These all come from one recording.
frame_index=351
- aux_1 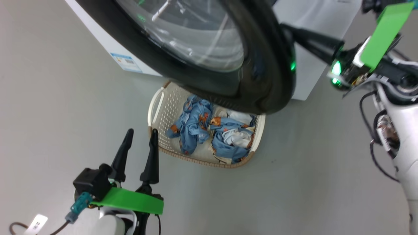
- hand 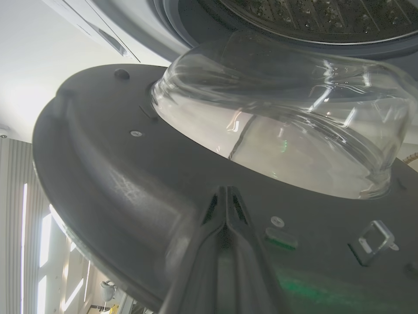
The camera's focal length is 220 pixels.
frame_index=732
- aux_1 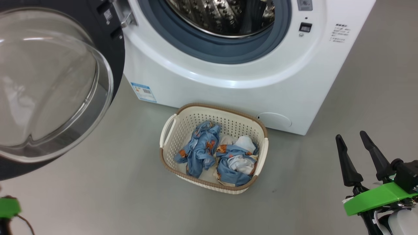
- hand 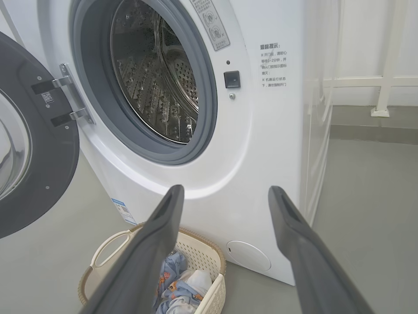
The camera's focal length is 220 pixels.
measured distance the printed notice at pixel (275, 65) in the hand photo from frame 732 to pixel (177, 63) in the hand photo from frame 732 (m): 0.56
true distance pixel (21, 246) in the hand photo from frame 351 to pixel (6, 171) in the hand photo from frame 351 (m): 0.74
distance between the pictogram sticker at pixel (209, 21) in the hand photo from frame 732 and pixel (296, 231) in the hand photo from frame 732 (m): 0.29
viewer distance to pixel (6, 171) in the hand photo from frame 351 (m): 1.78
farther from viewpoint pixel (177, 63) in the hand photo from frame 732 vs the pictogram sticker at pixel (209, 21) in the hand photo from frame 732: pixel (177, 63) in the hand photo from frame 732
